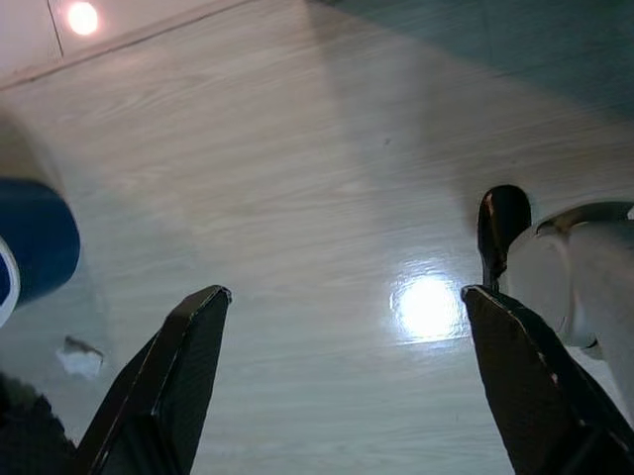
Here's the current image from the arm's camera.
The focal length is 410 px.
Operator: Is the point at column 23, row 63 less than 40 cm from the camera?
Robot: no
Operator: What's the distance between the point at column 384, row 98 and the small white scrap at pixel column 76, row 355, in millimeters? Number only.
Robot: 730
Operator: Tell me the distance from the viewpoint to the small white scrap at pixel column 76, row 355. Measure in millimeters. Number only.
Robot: 764
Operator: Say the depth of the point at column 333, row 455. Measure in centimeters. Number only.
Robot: 71.1
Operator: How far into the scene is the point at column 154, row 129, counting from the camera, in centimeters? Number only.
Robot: 66.2
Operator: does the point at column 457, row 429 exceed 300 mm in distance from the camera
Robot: yes
